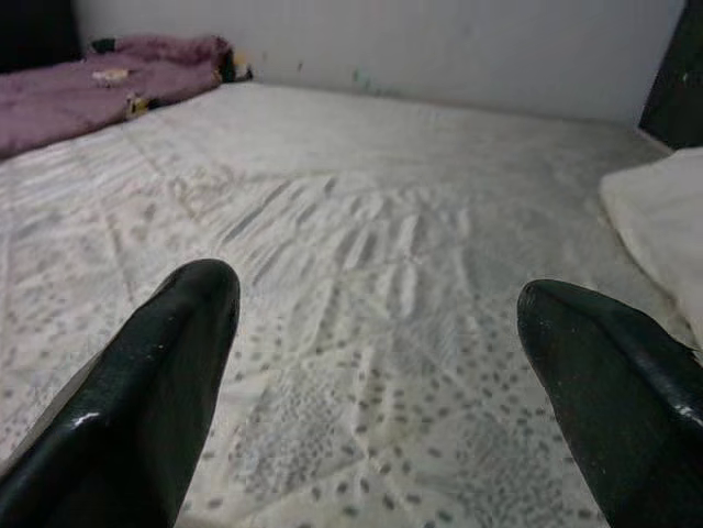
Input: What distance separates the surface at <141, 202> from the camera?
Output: about 59.4 cm
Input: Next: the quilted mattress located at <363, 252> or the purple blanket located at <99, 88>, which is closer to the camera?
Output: the quilted mattress
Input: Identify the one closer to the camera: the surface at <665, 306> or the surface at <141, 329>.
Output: the surface at <141, 329>
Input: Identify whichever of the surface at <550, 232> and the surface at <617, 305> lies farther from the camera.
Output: the surface at <550, 232>
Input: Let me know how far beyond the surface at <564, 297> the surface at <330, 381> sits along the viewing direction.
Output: about 25.0 cm
